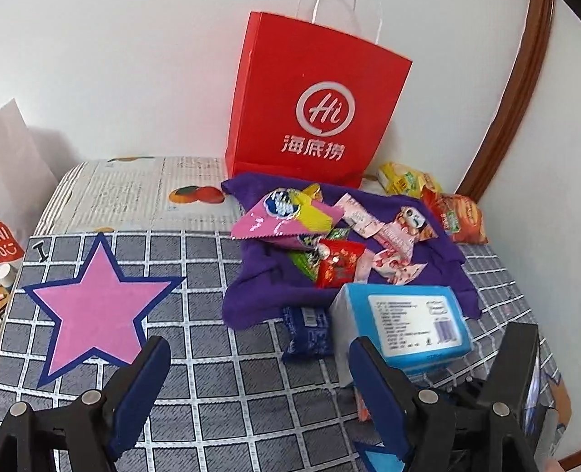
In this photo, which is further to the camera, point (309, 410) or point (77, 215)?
point (77, 215)

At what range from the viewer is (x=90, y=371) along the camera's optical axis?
179mm

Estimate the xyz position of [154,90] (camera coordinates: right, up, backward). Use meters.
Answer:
(-0.212, 0.246, -0.375)

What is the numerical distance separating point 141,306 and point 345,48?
388mm

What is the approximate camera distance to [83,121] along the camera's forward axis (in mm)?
356

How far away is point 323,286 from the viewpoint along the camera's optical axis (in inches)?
11.58

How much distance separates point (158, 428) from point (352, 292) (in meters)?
0.213

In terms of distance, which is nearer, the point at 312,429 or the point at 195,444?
the point at 195,444

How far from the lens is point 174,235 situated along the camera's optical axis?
317 mm

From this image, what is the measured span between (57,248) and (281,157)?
33.2 centimetres

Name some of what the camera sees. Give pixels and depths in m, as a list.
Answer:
- red paper bag (315, 96): 0.342 m
- pink star (98, 300): 0.231 m
- grey checked cloth (219, 427): 0.184 m
- purple towel (261, 296): 0.257 m
- dark blue packet (305, 327): 0.262 m
- orange packet (461, 215): 0.500 m

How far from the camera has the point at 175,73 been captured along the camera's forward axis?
36.7 cm

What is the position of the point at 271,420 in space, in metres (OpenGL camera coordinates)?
(-0.012, -0.156, -0.200)

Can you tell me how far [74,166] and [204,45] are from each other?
12.59 inches

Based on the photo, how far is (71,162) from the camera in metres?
0.390

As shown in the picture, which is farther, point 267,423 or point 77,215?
point 77,215

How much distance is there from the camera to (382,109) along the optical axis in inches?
14.82

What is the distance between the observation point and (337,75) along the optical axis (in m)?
0.325
